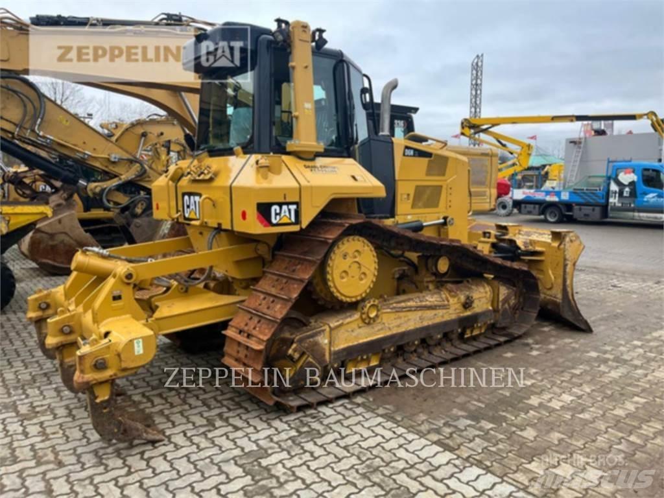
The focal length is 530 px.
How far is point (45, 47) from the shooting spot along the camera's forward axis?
5.99 m

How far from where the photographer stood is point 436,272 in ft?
17.6

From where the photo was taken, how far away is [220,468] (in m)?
3.25

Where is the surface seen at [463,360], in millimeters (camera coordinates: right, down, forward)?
(1276, 1081, 5121)

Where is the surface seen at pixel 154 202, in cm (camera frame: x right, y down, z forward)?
(-174, -45, 517)

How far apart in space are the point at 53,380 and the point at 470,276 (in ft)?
13.6

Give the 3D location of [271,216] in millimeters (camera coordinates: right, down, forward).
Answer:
(-444, -235, 3883)

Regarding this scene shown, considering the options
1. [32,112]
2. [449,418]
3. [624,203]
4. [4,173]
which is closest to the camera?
[449,418]

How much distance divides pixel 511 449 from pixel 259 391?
1.82m

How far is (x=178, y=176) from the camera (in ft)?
15.9

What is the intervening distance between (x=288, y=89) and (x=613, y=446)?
3.51 m

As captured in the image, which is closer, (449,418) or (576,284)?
(449,418)

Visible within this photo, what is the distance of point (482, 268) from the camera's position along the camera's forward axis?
5531 mm

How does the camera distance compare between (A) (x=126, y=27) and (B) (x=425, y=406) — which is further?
(A) (x=126, y=27)

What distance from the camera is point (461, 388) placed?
446 centimetres

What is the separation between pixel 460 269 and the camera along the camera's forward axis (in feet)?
18.5

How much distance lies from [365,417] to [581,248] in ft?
12.4

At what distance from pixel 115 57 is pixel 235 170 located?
3.20 metres

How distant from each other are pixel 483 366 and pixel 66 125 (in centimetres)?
749

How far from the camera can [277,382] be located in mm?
4043

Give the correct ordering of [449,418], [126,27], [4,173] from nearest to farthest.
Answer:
[449,418], [126,27], [4,173]

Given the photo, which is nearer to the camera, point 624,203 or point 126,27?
point 126,27

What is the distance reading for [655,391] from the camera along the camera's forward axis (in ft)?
14.4
